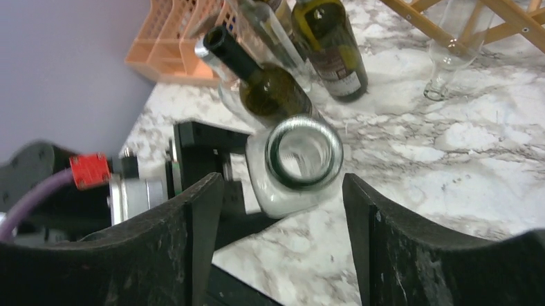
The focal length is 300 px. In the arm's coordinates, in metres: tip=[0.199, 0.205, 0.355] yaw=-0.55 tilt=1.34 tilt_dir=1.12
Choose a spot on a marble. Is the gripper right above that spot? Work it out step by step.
Marble: pixel (475, 157)
Going straight down, the gripper lands at: (385, 248)
Offset right in the image ≈ 0.142 m
Offset up in the image ≈ 0.116 m
Image right, in the arm's axes = (cos(yaw), sin(yaw)) = (cos(-0.55), sin(-0.55)) = (0.853, -0.523)
Image up, in the arm's axes = (-sin(yaw), cos(yaw)) = (0.523, 0.853)
Move = offset right * image right + offset up * image up = 0.142 * (0.853, -0.523) + 0.116 * (0.523, 0.853) = (0.182, 0.025) m
New position = tip + move = (0.199, 0.205) + (0.182, 0.025) = (0.381, 0.230) m
Length of the move = sqrt(0.182^2 + 0.025^2) = 0.184 m
Lined up (within 0.02 m)? 0.184 >= 0.02, so no
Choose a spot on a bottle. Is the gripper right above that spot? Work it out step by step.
Bottle: pixel (322, 30)
Going straight down, the gripper lands at: (385, 248)
Offset right in the image ≈ -0.018 m
Offset up in the image ≈ 0.244 m
Image right, in the arm's axes = (cos(yaw), sin(yaw)) = (cos(-0.55), sin(-0.55)) = (0.853, -0.523)
Image up, in the arm's axes = (-sin(yaw), cos(yaw)) = (0.523, 0.853)
Move = offset right * image right + offset up * image up = -0.018 * (0.853, -0.523) + 0.244 * (0.523, 0.853) = (0.112, 0.218) m
New position = tip + move = (0.199, 0.205) + (0.112, 0.218) = (0.311, 0.423) m
Length of the move = sqrt(0.112^2 + 0.218^2) = 0.245 m
Lined up (within 0.02 m)? 0.245 >= 0.02, so no
